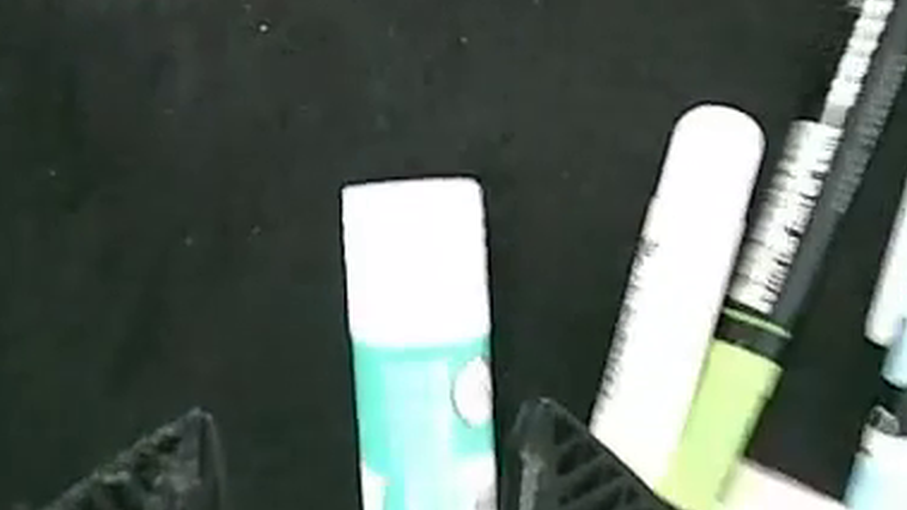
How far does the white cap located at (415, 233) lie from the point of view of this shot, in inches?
~5.8 inches.
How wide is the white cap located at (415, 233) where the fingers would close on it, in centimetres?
~2.0 centimetres.
